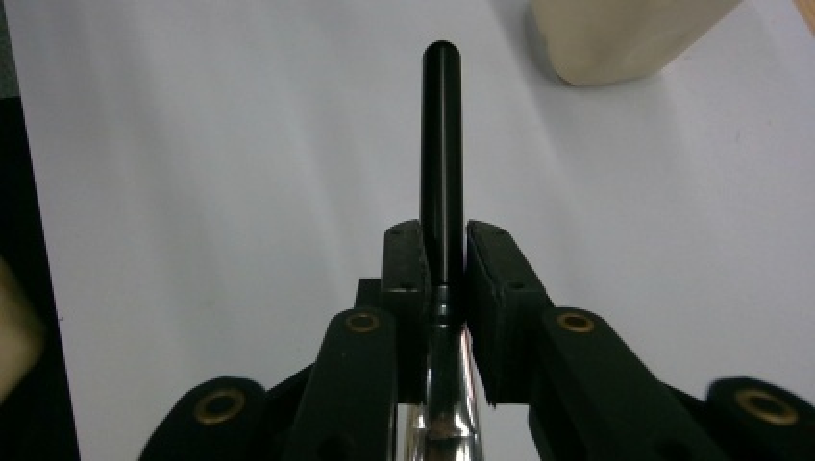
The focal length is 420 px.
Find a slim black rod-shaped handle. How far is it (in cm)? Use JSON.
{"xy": [439, 208], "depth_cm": 9.2}
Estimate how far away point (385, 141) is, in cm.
24.7
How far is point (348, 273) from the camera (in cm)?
22.8
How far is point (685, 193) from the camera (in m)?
0.256
